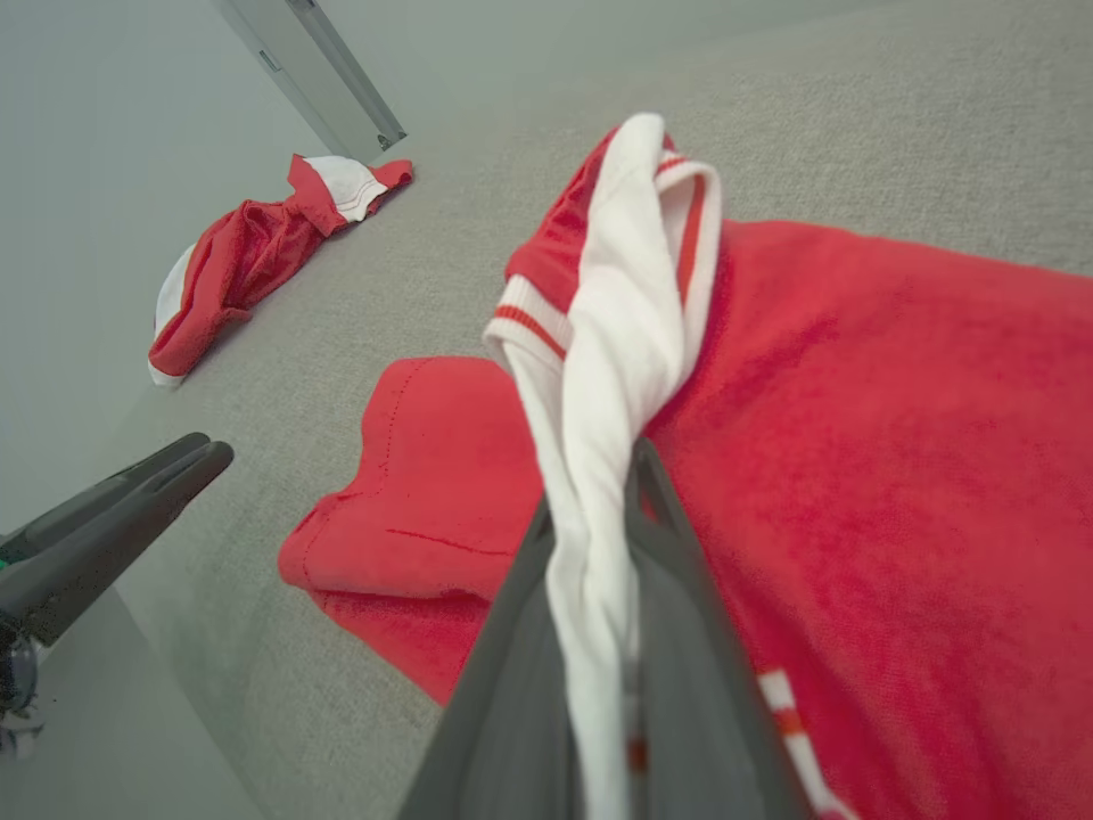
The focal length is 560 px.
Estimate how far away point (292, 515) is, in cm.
22.8
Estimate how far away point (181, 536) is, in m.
0.27
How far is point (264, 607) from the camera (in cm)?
20.4
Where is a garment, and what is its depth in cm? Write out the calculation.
Pixel: (259, 243)
Edges: (153, 340), (356, 162)
Apparent size = sqrt((356 - 153)**2 + (340 - 162)**2) = 270 px
Physical size ~ 19.7 cm
Distance = focal length * physical size / apparent size = 560 * 19.7 / 270 = 40.9 cm
